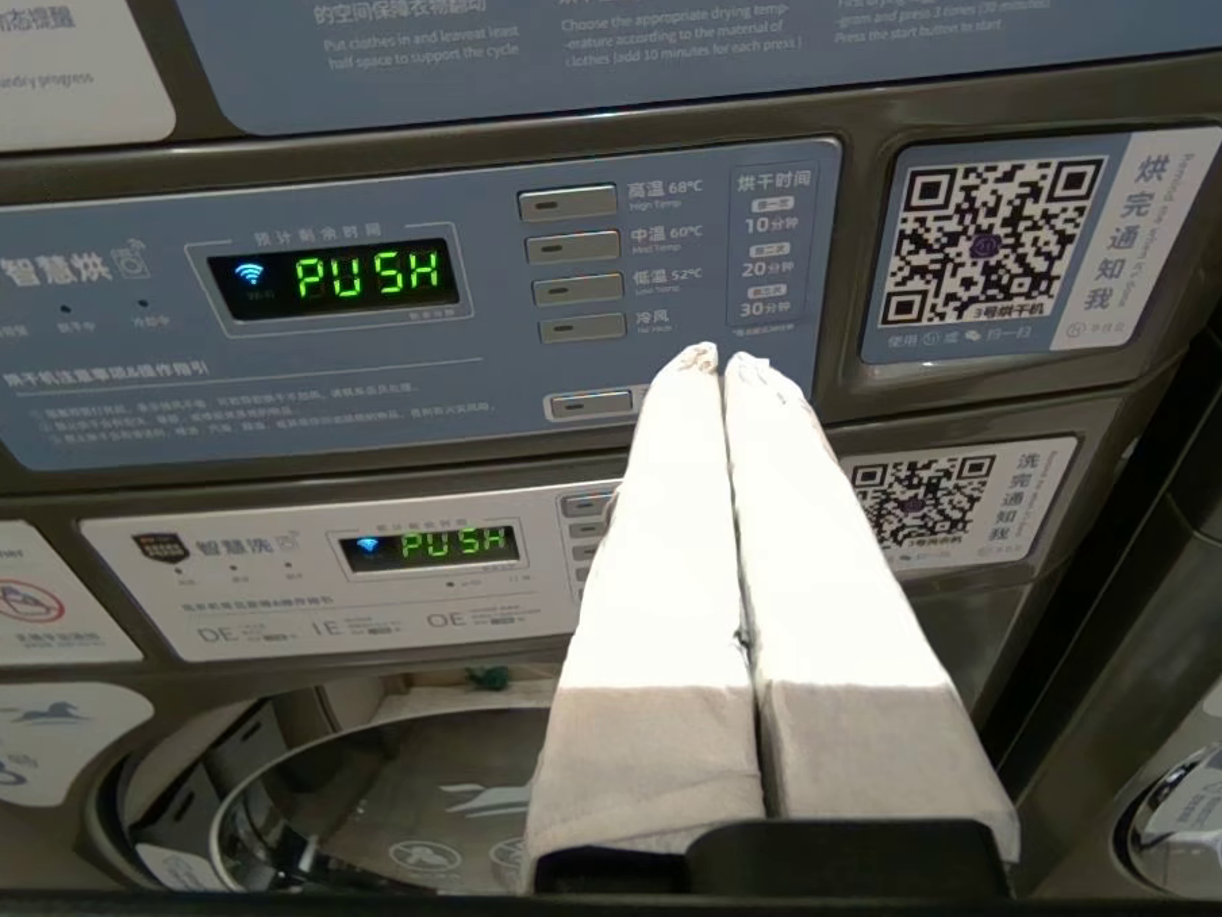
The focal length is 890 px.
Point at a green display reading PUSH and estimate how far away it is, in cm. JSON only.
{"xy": [364, 276], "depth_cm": 26.0}
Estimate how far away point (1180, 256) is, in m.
0.298
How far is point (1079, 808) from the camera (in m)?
0.679
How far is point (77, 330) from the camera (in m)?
0.268
